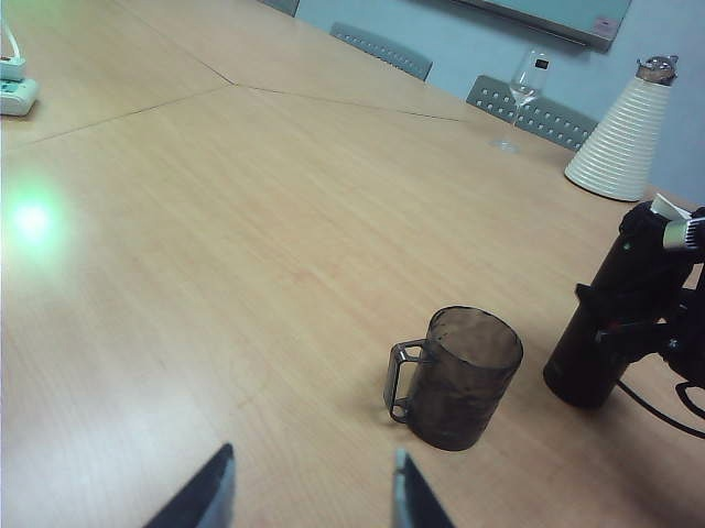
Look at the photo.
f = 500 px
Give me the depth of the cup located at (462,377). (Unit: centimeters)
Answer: 37.3 centimeters.
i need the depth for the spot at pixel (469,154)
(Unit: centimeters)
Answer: 108.5 centimeters.
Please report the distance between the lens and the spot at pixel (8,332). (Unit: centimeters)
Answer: 42.6 centimeters.
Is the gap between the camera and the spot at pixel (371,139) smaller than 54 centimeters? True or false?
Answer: False.
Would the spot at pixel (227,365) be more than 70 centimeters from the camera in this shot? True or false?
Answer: False.
